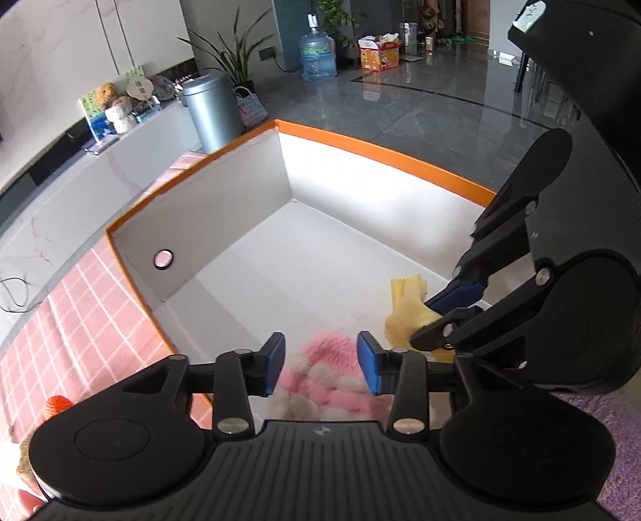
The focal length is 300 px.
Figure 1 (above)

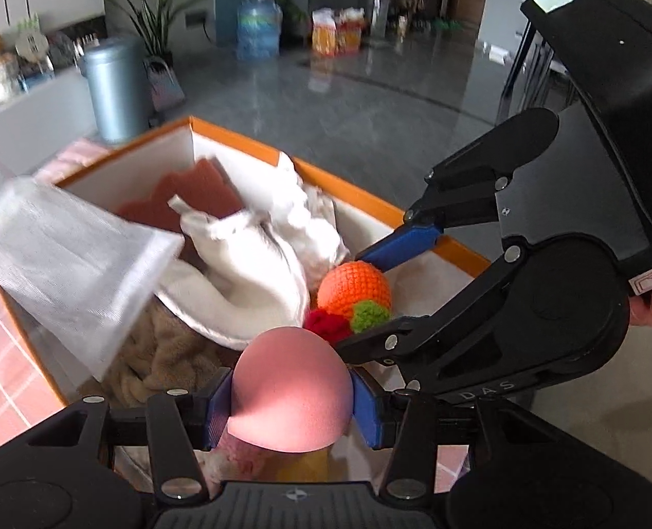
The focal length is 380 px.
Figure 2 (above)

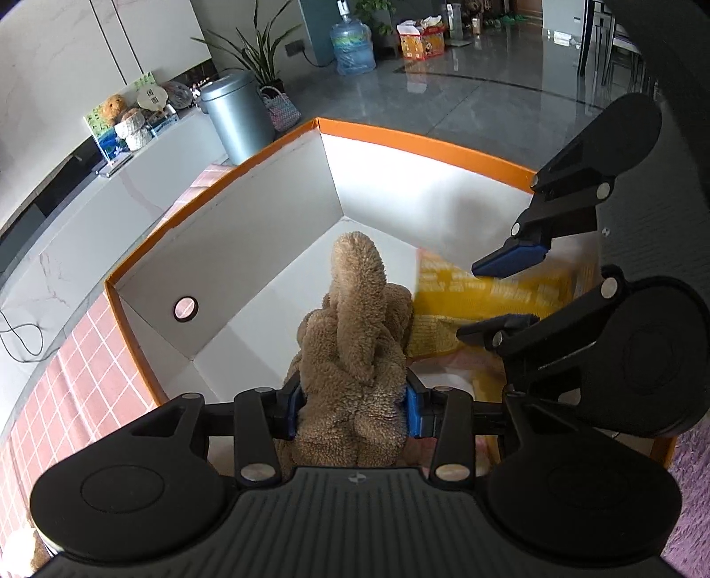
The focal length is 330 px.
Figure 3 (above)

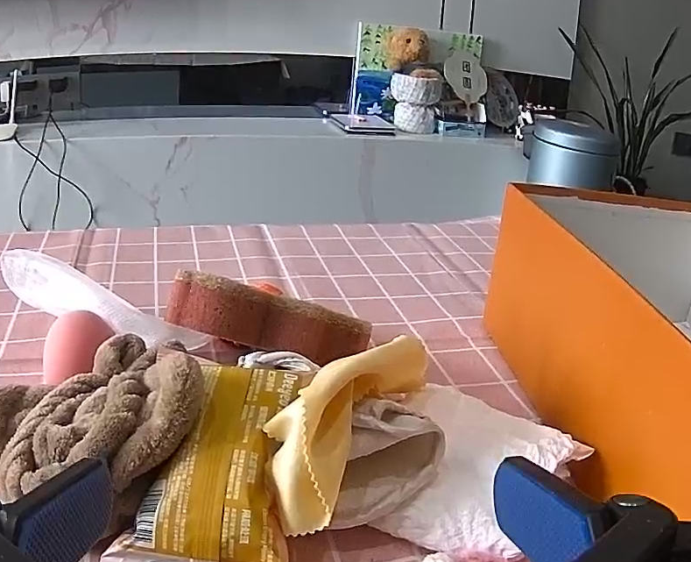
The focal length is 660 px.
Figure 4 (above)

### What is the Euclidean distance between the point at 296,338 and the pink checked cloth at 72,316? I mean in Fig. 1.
31.1 cm

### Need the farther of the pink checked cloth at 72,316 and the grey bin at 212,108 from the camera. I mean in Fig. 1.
the grey bin

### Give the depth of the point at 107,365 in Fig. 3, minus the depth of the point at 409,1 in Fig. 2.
-349.5 cm

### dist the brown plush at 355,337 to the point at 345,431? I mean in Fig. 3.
3.2 cm

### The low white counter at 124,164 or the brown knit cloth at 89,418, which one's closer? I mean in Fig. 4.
the brown knit cloth

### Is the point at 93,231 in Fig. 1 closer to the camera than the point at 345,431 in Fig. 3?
no

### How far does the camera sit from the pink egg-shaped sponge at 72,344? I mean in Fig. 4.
36.8 cm

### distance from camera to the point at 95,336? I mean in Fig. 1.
26.3 cm

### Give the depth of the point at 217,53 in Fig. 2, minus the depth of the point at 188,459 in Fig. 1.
203.6 cm

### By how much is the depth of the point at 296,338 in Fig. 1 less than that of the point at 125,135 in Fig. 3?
80.5 cm

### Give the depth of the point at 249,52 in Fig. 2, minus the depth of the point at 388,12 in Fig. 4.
28.4 cm

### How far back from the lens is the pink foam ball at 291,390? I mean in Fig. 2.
12.0 cm

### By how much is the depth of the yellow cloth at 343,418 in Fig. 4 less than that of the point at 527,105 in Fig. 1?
127.6 cm

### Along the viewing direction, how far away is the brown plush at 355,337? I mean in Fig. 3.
11.0 cm

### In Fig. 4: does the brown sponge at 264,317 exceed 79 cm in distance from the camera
no

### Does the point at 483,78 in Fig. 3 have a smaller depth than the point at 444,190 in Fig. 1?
no

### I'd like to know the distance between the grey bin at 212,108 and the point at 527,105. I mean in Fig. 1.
211.9 cm

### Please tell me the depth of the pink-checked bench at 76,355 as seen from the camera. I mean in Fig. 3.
28.5 cm

